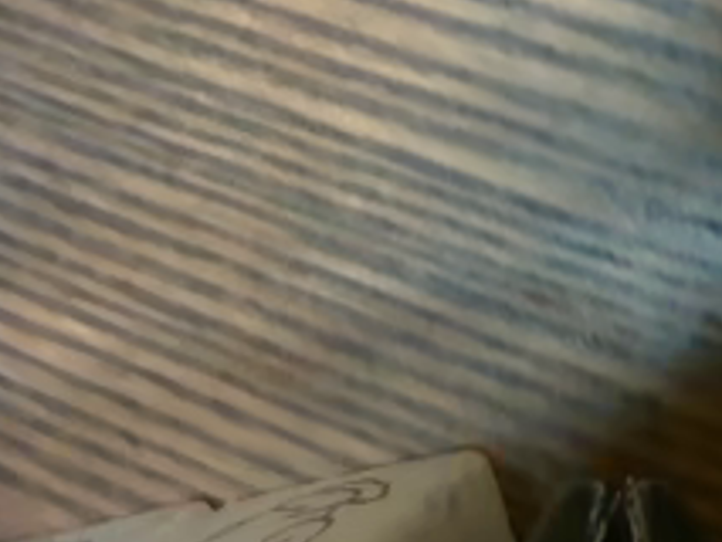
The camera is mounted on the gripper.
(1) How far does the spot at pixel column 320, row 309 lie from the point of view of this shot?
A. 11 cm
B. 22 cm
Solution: A. 11 cm
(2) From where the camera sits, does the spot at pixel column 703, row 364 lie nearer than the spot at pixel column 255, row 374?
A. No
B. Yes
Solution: B. Yes
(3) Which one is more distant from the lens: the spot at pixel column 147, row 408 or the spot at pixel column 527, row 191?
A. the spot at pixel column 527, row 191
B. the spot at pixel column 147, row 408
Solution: B. the spot at pixel column 147, row 408
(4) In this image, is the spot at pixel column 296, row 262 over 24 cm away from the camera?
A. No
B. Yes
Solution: A. No
